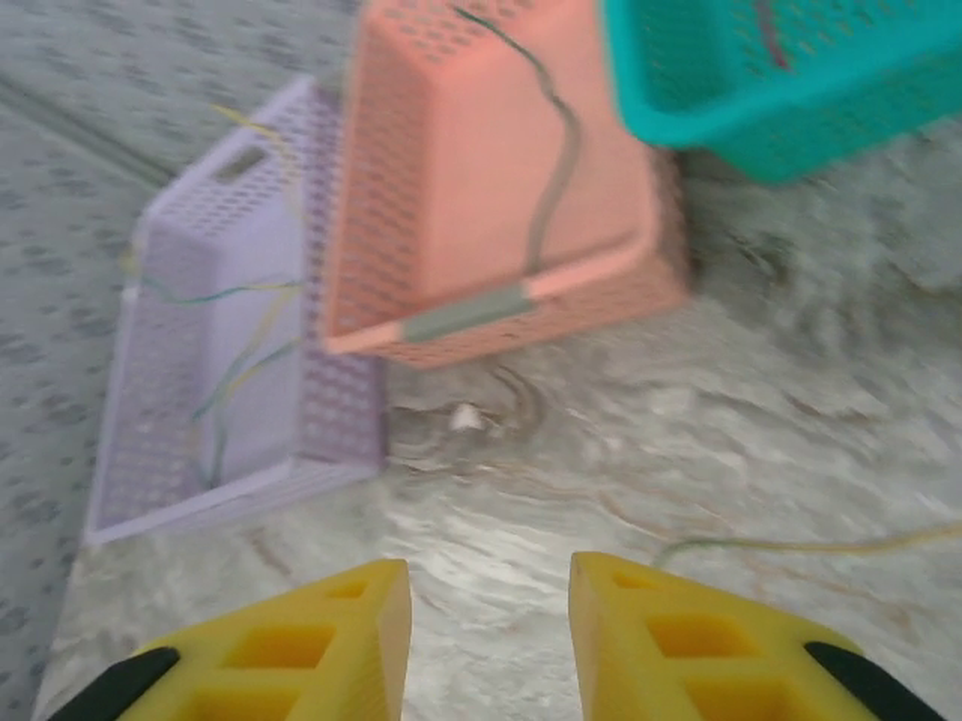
Q: Would swinging the camera left bring the teal basket at (786, 86) closer to the middle of the image?
A: No.
Q: I want a half-size crop that includes the perforated lilac plastic basket at (305, 428). Which half do I discard, left or right?
A: Right.
